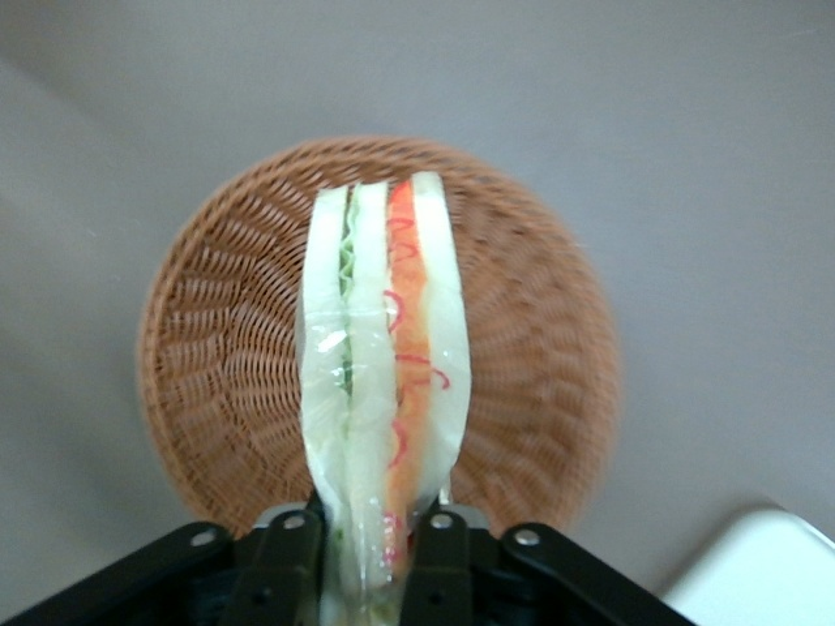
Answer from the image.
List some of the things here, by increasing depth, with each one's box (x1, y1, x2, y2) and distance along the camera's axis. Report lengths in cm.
white plastic object: [664, 507, 835, 626]; 35.0 cm
brown wicker basket: [140, 137, 620, 535]; 35.3 cm

